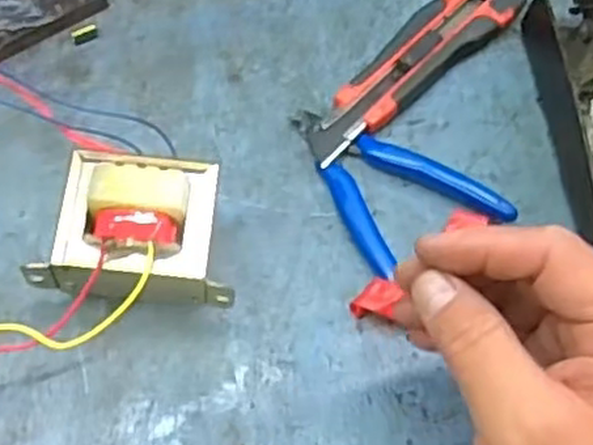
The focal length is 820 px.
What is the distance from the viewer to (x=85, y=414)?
363 mm

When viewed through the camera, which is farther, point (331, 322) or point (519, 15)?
point (519, 15)

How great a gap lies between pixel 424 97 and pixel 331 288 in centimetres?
13.3

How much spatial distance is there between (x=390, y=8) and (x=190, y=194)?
21.0cm

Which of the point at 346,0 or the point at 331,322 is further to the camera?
the point at 346,0

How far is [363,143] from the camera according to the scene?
441mm

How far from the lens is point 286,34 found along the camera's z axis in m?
0.483

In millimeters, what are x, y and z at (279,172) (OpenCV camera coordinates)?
(-9, -27, 436)

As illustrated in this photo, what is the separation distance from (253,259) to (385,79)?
0.129 metres

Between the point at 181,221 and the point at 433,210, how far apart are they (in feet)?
0.467

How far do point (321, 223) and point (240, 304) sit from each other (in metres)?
0.062

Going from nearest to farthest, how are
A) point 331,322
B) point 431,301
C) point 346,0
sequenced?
point 431,301, point 331,322, point 346,0

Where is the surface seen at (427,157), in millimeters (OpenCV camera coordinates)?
(69, -35, 439)

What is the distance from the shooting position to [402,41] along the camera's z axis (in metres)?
0.472

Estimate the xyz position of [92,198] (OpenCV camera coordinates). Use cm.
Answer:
(-8.8, -1.0, 34.7)

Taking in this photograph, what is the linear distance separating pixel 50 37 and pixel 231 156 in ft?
0.437

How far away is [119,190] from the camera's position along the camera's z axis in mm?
348

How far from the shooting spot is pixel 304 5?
1.622ft

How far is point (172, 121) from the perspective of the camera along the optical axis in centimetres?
44.5

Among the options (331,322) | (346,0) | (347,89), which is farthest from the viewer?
(346,0)

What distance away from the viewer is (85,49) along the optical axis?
0.460 meters

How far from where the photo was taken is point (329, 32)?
48.7 centimetres

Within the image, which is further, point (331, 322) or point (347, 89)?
point (347, 89)
